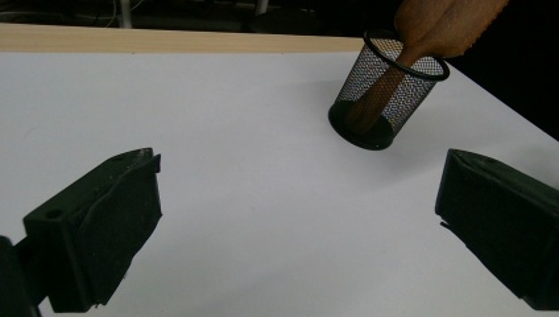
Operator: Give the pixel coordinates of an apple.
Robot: not in frame
Operator: Do you have the cup in sight? Return a boolean.
Robot: true
